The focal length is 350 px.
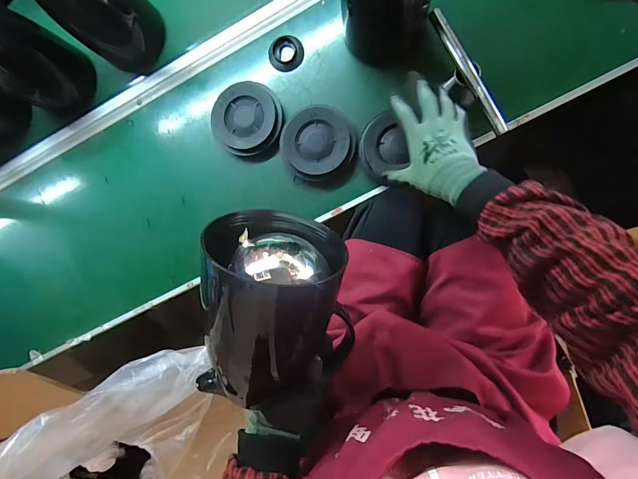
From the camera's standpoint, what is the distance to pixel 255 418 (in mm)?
395

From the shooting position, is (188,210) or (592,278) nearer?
(592,278)

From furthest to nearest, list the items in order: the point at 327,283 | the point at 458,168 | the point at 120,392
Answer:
the point at 120,392
the point at 458,168
the point at 327,283

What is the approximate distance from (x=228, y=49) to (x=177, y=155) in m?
0.211

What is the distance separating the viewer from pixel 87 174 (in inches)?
27.56

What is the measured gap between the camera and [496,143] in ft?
4.245

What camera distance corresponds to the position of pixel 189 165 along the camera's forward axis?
64.5cm

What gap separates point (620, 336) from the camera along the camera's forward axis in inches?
12.14

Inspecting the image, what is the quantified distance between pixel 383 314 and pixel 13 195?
775 millimetres

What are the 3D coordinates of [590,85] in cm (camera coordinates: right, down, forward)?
(38.4, -21.8, 49.8)

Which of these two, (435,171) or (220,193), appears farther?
(220,193)

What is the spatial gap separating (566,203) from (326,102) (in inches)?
15.14

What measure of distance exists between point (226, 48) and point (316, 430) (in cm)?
63.9

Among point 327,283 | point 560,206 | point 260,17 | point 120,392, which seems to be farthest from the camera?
point 260,17

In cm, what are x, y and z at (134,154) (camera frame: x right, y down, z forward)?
(-34.7, -16.0, 66.0)

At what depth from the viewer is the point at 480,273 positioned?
1.606 ft

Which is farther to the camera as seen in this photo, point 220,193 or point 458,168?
point 220,193

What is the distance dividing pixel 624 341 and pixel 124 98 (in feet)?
2.748

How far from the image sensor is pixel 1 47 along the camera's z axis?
0.555 m

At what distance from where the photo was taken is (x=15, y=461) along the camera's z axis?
48.6 centimetres

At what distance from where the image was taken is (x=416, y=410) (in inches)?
12.82

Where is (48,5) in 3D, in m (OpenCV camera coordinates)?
(-0.388, -0.336, 0.504)

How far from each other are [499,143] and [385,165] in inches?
37.23
